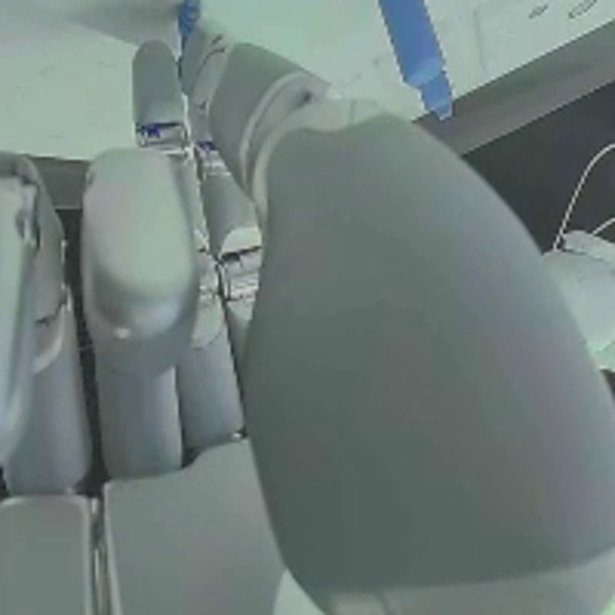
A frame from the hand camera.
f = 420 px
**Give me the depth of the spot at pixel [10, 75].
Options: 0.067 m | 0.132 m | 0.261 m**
0.132 m

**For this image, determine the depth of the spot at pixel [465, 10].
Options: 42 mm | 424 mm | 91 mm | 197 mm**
197 mm

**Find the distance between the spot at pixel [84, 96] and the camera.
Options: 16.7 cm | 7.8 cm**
16.7 cm

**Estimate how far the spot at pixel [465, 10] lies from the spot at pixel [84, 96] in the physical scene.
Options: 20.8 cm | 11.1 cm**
20.8 cm

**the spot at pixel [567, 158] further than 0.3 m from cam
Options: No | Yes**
Yes

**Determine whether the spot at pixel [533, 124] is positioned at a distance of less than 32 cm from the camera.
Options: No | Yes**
No

